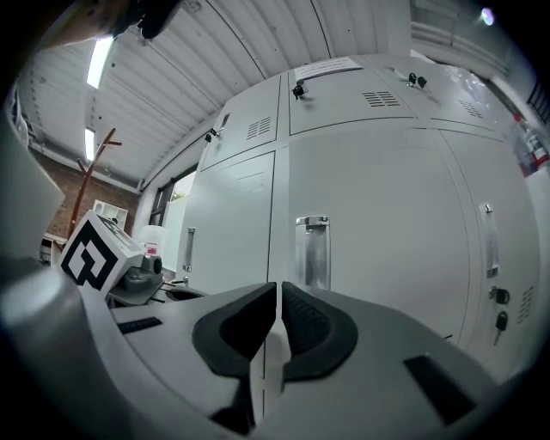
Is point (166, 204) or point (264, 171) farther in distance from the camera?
point (166, 204)

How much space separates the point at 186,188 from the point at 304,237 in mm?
2593

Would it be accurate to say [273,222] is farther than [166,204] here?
No

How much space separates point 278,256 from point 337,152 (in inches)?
7.25

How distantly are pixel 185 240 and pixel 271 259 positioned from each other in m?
0.26

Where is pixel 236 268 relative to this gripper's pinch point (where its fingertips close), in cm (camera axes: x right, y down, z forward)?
(-6.1, 3.0, 9.9)

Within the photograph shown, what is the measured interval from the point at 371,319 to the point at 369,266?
0.330 feet

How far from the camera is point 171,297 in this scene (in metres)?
0.10

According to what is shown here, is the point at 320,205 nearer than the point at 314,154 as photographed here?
Yes

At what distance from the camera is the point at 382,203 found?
5.39 inches

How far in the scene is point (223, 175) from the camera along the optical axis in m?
0.29

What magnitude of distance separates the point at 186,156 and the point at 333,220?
8.452 ft

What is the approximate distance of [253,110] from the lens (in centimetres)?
32.9

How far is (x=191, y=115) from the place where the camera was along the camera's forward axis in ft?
4.41

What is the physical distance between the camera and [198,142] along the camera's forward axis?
1605 millimetres

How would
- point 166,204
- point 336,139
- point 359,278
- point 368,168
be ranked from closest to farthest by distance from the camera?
1. point 359,278
2. point 368,168
3. point 336,139
4. point 166,204

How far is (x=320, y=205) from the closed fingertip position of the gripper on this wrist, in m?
0.12

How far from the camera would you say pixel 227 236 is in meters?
0.23

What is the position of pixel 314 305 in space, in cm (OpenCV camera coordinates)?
(2.2, 5.0, 6.6)

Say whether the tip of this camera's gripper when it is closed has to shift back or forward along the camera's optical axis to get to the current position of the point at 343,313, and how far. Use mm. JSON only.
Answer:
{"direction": "back", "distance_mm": 51}

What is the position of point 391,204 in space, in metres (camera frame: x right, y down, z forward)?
(0.144, -0.018, 0.131)

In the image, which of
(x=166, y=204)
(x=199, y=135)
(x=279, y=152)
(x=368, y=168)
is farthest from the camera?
(x=166, y=204)

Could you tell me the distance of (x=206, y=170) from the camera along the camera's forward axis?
0.34 meters

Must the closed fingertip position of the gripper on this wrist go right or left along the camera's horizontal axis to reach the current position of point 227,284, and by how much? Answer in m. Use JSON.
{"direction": "left", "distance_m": 0.080}

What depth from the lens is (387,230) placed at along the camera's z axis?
0.419 ft

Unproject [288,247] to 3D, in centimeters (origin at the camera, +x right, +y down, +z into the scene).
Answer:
(1.6, 3.9, 17.8)

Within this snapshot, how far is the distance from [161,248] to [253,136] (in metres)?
1.41
